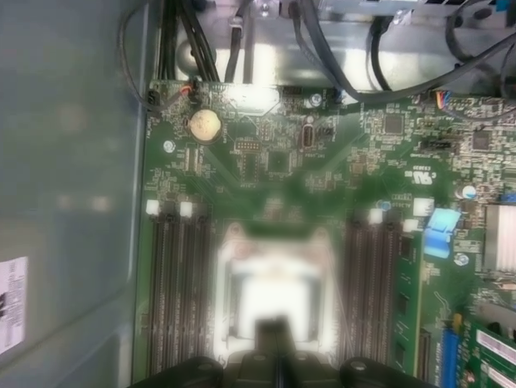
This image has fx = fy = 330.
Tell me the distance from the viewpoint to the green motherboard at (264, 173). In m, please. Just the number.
0.215
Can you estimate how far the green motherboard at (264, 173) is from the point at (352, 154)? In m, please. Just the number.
0.059
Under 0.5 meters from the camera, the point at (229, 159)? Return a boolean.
True
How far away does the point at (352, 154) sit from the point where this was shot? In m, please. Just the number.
0.216
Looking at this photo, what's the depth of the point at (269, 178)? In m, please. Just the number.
0.215
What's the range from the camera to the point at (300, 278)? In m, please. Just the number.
0.208
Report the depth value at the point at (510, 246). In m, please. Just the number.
0.204
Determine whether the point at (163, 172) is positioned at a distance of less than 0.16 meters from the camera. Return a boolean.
False
